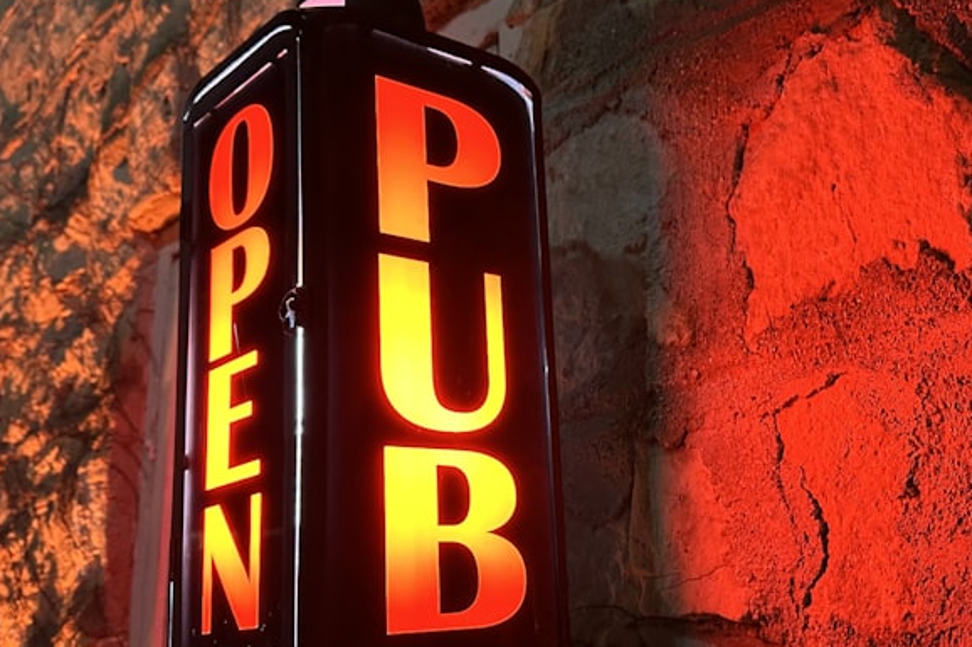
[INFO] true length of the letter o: 112 millimetres
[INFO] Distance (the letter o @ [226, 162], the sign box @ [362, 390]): 297 millimetres
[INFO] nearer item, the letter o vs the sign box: The sign box
